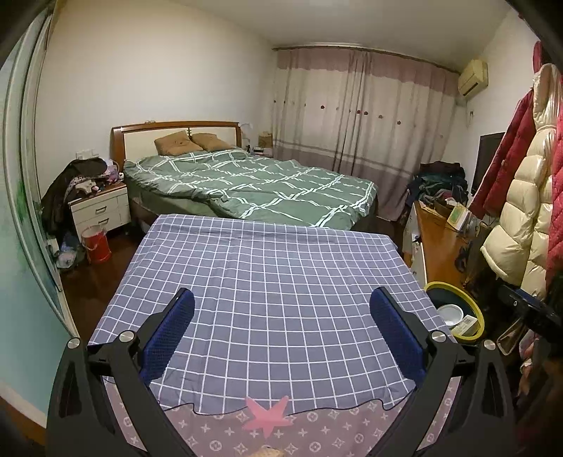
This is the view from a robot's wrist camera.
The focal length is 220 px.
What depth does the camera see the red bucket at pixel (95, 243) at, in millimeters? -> 1254
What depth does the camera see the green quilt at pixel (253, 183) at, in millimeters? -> 1612
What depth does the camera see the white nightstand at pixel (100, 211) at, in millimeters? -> 1398
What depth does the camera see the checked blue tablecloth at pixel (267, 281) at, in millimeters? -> 401
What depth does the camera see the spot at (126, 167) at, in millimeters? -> 1692
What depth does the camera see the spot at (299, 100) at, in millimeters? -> 3055
